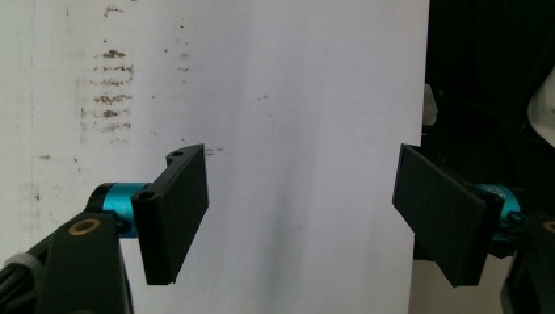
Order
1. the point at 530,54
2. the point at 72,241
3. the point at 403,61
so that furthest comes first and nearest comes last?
1. the point at 530,54
2. the point at 403,61
3. the point at 72,241

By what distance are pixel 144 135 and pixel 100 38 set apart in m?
0.082

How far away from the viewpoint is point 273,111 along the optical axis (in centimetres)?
21.7

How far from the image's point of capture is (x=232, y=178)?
0.219 meters

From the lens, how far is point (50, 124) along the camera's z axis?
0.717 feet

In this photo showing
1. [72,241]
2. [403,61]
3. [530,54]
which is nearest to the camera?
[72,241]

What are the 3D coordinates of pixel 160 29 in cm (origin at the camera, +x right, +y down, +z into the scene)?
(-8.9, -9.7, 21.6)

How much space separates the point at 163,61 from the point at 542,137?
0.413 m

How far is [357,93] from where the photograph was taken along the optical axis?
0.711 ft

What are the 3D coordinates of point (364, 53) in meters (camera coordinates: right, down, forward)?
(0.066, -0.079, 0.216)

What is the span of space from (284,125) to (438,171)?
0.141 m

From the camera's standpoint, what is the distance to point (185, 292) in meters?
0.221

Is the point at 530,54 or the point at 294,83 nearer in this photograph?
the point at 294,83

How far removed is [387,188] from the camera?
21.9 cm

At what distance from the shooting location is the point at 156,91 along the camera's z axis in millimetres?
217

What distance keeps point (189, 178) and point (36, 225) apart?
8.18 inches

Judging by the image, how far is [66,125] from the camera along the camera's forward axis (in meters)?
0.218

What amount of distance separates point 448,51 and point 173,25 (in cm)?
31.3

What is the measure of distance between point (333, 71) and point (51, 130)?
22.2cm

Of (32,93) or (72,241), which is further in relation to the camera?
(32,93)

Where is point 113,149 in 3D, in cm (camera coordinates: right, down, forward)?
(-12.7, -0.6, 21.9)

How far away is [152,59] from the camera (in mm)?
217
